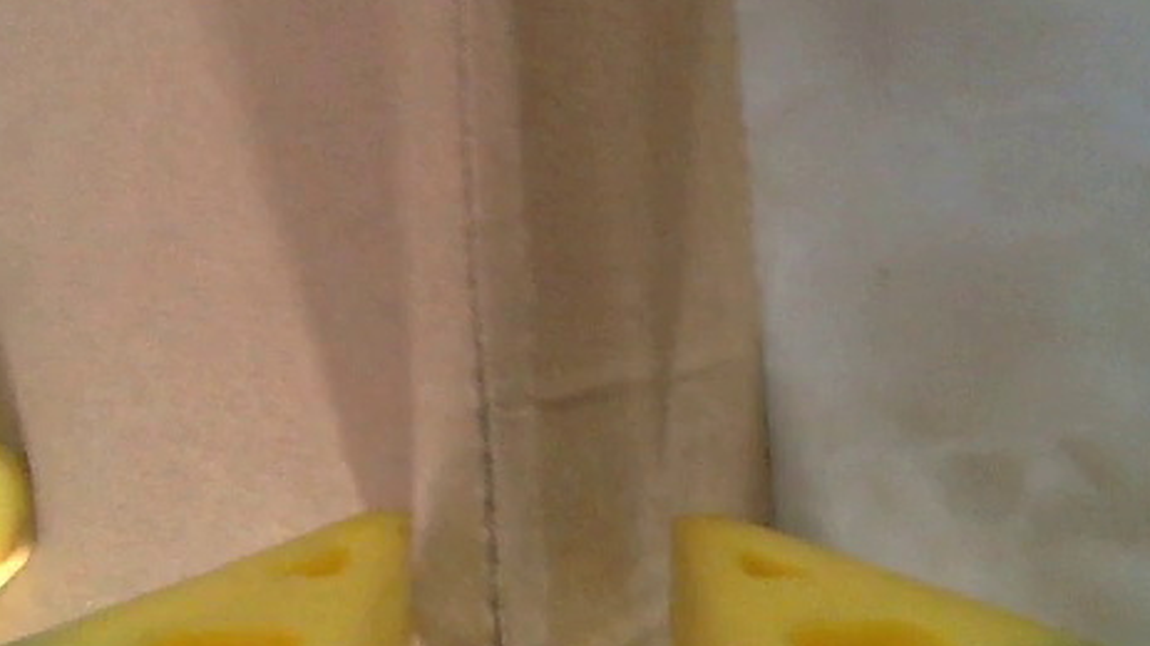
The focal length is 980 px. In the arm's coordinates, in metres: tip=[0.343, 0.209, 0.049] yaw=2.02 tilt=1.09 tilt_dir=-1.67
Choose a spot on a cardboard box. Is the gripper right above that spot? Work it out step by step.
Cardboard box: at (309, 197)
Spot straight below the gripper: (574, 558)
Error right in the image ≈ -0.021 m
Error up in the image ≈ 0.035 m
Image right, in the arm's axes = (cos(yaw), sin(yaw)) = (cos(2.02), sin(2.02)) = (-0.434, 0.901)
Image up, in the arm's axes = (-sin(yaw), cos(yaw)) = (-0.901, -0.434)
Move = error right × image right + error up × image up = -0.021 × (-0.434, 0.901) + 0.035 × (-0.901, -0.434) = (-0.022, -0.034) m
Goal = tip + move = (0.343, 0.209) + (-0.022, -0.034) = (0.321, 0.175) m
Length of the move = √((-0.022)² + (-0.034)²) = 0.040 m
Lined up (within 0.02 m)? 0.040 ≥ 0.02, so no
